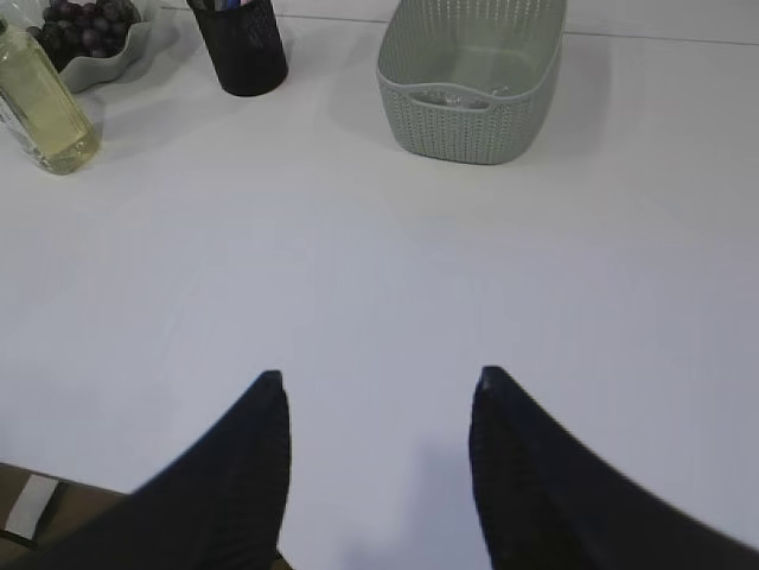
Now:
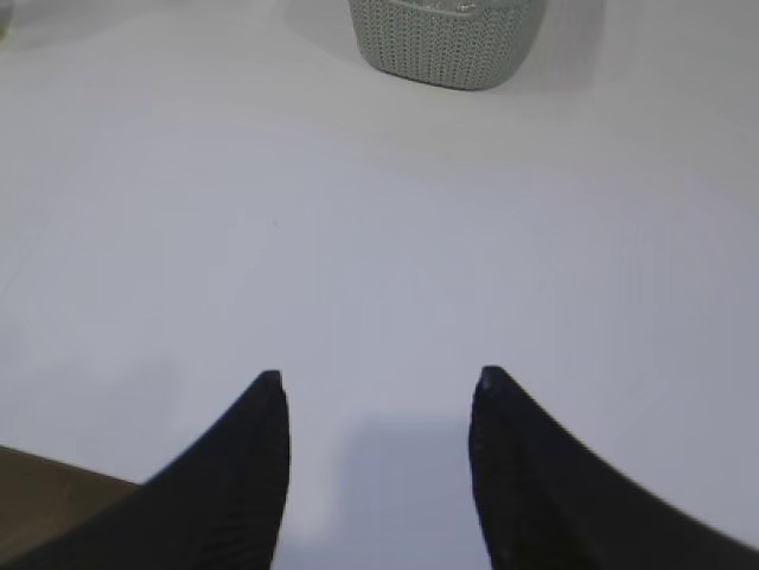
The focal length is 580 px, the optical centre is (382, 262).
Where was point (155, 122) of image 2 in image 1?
[229, 216]
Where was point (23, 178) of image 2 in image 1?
[127, 272]
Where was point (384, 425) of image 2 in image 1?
[437, 468]
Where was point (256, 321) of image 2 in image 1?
[325, 383]
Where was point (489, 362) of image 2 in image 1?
hidden
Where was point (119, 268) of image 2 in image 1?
[211, 345]
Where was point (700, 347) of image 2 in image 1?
[705, 386]
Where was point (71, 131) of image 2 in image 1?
[162, 228]
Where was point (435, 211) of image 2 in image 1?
[468, 277]
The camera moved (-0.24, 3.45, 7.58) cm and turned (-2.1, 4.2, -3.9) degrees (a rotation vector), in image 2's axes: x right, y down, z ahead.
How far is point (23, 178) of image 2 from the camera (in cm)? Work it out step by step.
In image 1: (127, 272)
Lens distortion: small
Without the rotation = (127, 272) rotated by (2.1, -4.2, 3.9) degrees = (75, 231)
Disparity in y = 231 - 178 = 53 px
Pixels from centre = 231 - 262 = -31 px
Depth = (focal length * move down - pixels from centre * move ahead) / disparity = (580 * 3.45 - (-31) * 7.58) / 53 = (2001 - (-234.98)) / 53 = 2235.98 / 53 = 42.2 cm
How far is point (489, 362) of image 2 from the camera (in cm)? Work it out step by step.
In image 1: hidden, so can't triangulate
Depth by eye ~ 35.3 cm
